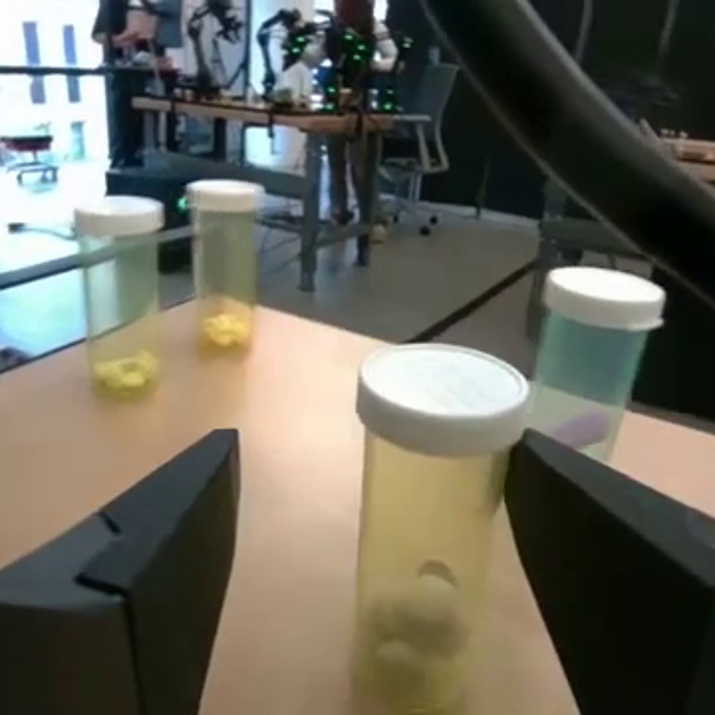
[INFO] the yellow white-capped bottle at <433, 521> camera depth: 104 millimetres.
[INFO] pre-approach fingertip alignment for the yellow white-capped bottle at <433, 521>: Right by 7 millimetres / down by 6 millimetres.
